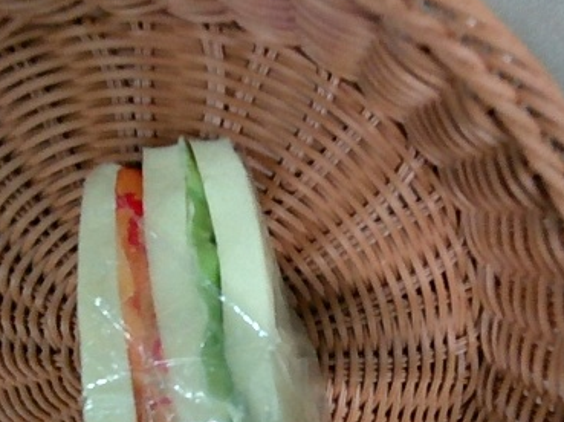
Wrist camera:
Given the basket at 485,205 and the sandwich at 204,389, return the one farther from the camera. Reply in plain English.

Measured from the camera, the farther of the basket at 485,205 and the sandwich at 204,389 is the basket.

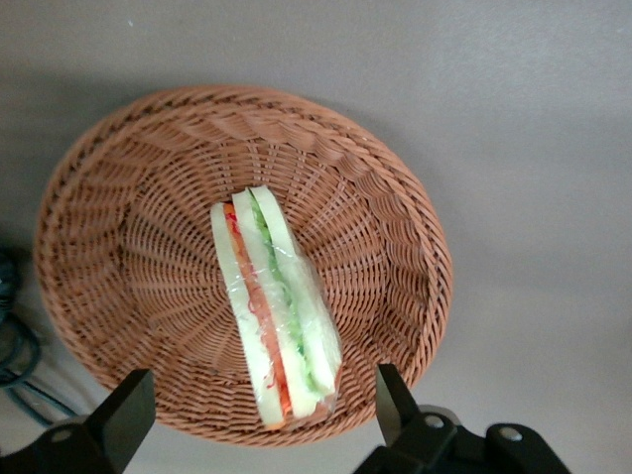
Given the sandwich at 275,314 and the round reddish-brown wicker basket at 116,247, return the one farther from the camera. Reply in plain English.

Measured from the camera, the farther of the sandwich at 275,314 and the round reddish-brown wicker basket at 116,247 is the round reddish-brown wicker basket.

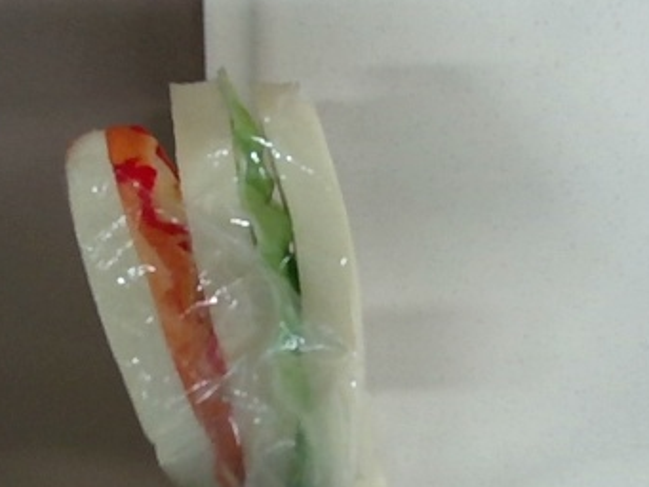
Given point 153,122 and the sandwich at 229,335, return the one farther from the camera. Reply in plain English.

Measured from the camera, the farther of point 153,122 and the sandwich at 229,335 is point 153,122.

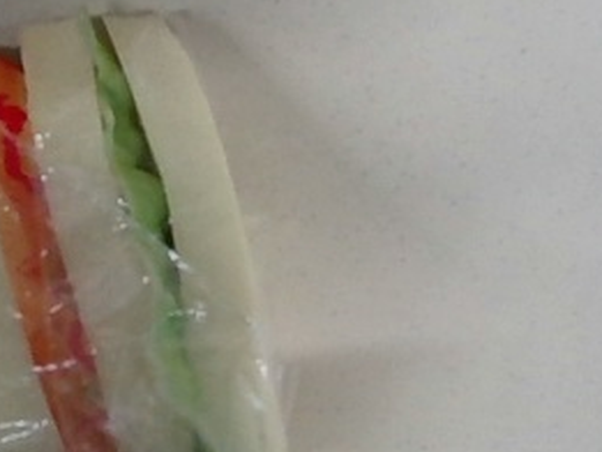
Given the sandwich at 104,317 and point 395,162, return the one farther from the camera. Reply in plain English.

Measured from the camera, the farther of the sandwich at 104,317 and point 395,162 is point 395,162.

